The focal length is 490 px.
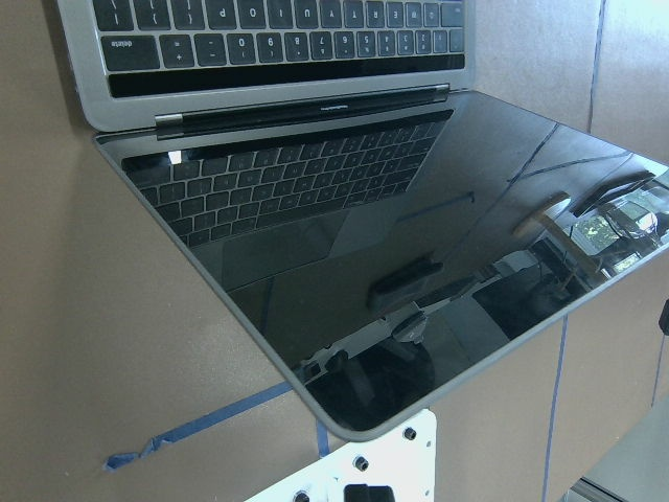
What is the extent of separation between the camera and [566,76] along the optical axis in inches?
20.14

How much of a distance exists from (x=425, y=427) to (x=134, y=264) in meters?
0.317

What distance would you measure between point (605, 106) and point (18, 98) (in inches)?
23.63

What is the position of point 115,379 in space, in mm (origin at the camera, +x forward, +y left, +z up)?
(284, 128, -73)

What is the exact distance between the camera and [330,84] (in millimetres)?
320

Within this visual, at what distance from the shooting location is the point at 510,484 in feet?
2.108

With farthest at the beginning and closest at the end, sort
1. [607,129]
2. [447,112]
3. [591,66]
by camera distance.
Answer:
[607,129] → [591,66] → [447,112]

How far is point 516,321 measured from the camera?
158mm

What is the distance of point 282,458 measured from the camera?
1.246 feet

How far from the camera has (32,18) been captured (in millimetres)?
222

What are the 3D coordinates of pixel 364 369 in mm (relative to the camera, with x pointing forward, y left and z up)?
(134, -8, -32)

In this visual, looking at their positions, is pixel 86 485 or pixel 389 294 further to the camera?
pixel 86 485

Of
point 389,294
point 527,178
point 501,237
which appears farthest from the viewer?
point 527,178

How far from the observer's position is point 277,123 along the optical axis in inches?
11.53

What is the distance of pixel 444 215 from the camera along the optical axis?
0.708 ft

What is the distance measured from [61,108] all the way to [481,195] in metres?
0.210

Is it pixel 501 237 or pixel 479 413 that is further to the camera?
pixel 479 413

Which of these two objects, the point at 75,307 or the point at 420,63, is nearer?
the point at 75,307

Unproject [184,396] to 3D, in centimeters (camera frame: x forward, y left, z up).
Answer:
(31.5, 9.7, -9.3)

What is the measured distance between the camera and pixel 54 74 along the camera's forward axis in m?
0.233

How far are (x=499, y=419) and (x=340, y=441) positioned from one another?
0.852 ft

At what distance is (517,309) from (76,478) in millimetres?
268

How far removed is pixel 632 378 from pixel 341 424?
0.929m
